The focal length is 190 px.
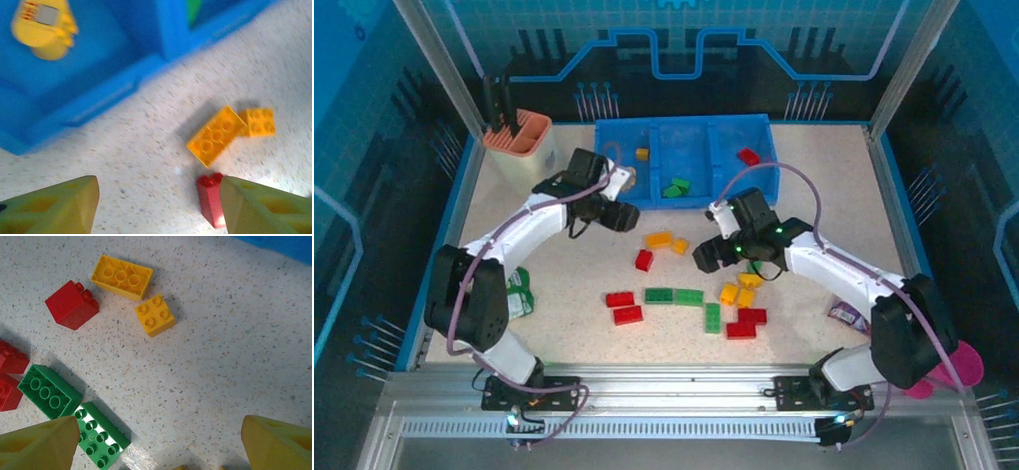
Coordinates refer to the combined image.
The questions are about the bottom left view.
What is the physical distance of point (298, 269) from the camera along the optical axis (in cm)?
18.4

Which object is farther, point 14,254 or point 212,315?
point 14,254

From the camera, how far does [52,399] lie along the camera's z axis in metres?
0.199

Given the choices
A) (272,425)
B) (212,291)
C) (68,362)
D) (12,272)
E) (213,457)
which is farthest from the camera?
(12,272)

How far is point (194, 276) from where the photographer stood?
0.673 ft

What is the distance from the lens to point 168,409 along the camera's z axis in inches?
7.59

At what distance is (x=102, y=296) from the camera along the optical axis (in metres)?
0.226

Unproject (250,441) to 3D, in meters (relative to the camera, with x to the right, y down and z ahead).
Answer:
(0.042, 0.039, 0.086)

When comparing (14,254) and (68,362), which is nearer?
(68,362)

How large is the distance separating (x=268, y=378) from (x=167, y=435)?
0.365 feet

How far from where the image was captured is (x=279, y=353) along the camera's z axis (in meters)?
0.178

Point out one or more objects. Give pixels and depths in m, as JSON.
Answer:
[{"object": "lone red brick", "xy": [72, 304], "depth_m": 0.196}]

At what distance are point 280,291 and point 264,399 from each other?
0.107m

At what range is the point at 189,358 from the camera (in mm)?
195

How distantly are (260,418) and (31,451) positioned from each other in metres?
0.089

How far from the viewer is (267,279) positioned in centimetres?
18.9

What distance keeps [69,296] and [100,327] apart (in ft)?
0.147

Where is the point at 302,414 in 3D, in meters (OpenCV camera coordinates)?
(0.129, 0.053, 0.167)
